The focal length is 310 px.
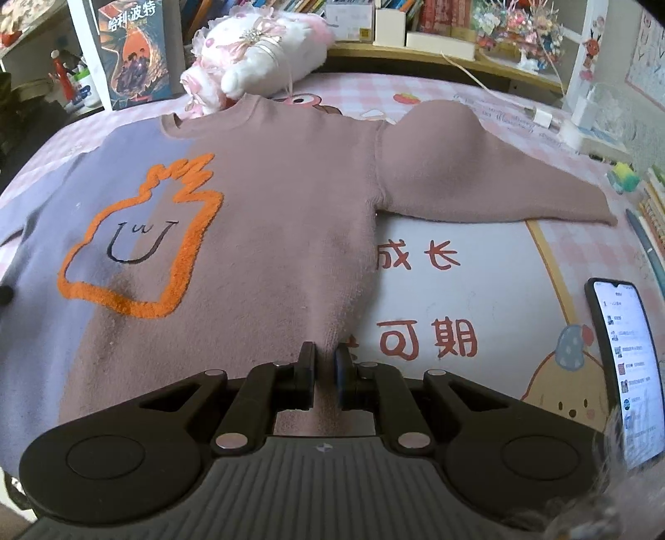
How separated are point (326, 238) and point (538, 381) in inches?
6.73

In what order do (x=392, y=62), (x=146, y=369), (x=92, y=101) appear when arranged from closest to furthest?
(x=146, y=369), (x=392, y=62), (x=92, y=101)

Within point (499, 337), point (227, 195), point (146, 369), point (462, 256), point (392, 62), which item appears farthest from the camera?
point (392, 62)

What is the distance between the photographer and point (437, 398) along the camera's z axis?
0.244 feet

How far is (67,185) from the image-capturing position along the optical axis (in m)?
0.28

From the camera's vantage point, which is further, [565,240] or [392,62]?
[392,62]

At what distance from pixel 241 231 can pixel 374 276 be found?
101mm

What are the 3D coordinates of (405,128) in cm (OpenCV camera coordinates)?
(7.7, -13.5, 25.3)

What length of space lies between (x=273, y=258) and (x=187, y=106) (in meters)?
0.31

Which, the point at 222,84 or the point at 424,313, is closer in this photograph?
the point at 424,313

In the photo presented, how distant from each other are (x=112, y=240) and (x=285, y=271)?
163 millimetres

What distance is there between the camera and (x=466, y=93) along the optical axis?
39.2cm

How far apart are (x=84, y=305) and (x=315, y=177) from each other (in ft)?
0.69

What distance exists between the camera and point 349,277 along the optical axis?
0.620ft

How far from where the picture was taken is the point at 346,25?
0.41m

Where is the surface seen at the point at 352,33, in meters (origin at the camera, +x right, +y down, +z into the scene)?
(0.055, -0.429, 0.423)

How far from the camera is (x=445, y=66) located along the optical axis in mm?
421

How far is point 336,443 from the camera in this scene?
0.06 metres

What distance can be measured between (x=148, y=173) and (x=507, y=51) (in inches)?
24.95

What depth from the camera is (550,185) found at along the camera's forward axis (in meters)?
0.24

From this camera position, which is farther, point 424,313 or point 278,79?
point 278,79

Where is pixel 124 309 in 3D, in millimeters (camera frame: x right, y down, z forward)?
(-135, 22, 182)

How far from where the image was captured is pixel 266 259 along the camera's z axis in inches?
8.02
